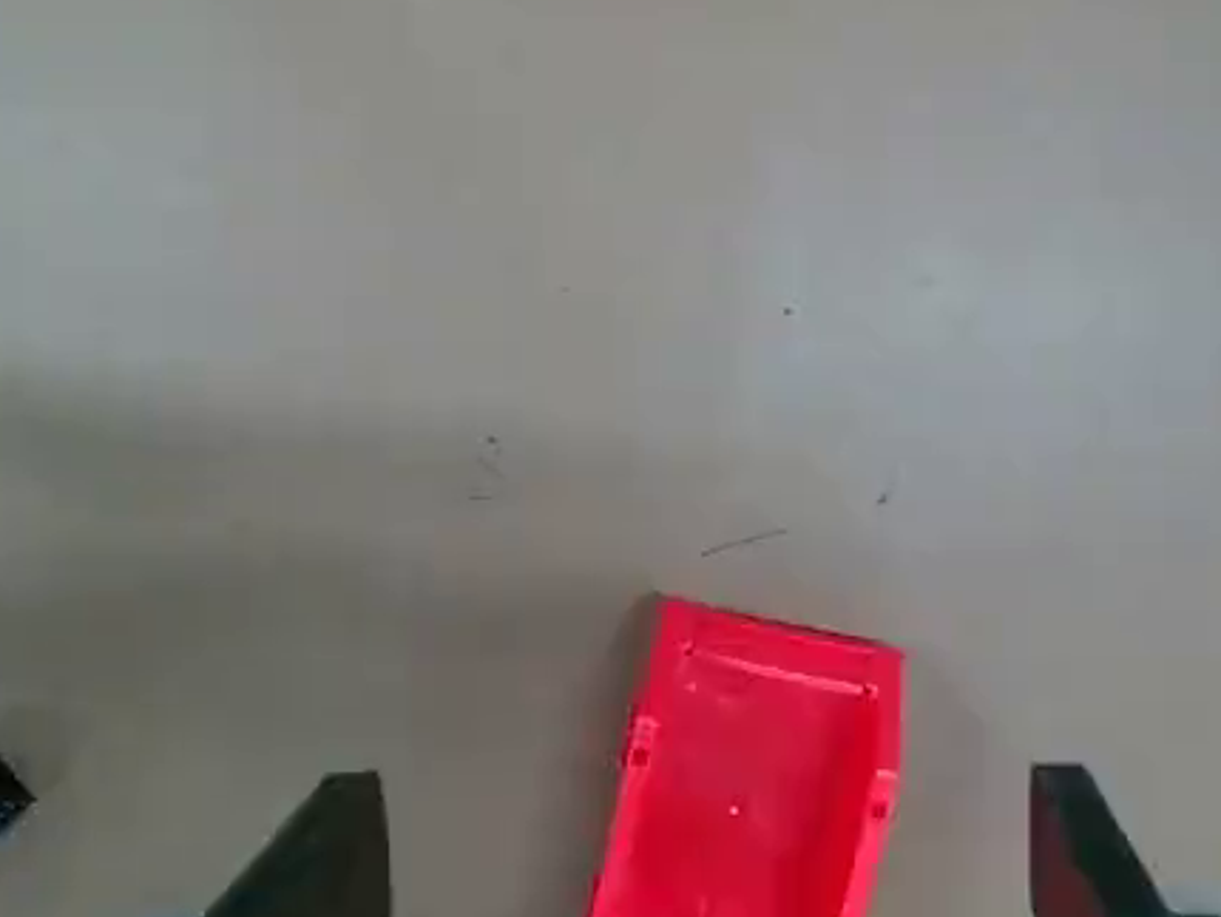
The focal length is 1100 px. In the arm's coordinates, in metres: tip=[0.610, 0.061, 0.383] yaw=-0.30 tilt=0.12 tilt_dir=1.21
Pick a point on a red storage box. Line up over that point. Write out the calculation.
Red storage box: pixel (739, 830)
Spot straight below the gripper: (758, 507)
Gap right in the image ≈ -0.009 m
Gap up in the image ≈ -0.156 m
Image right, in the arm's axes = (cos(yaw), sin(yaw)) = (cos(-0.30), sin(-0.30)) = (0.955, -0.296)
Image up, in the arm's axes = (-sin(yaw), cos(yaw)) = (0.296, 0.955)
Move = gap right · image right + gap up · image up = -0.009 · (0.955, -0.296) + (-0.156) · (0.296, 0.955) = (-0.055, -0.146) m
Goal = tip + move = (0.610, 0.061) + (-0.055, -0.146) = (0.555, -0.085) m
Distance to move = √((-0.055)² + (-0.146)²) = 0.156 m
Lined up already (within 0.02 m)? 0.156 ≥ 0.02, so no
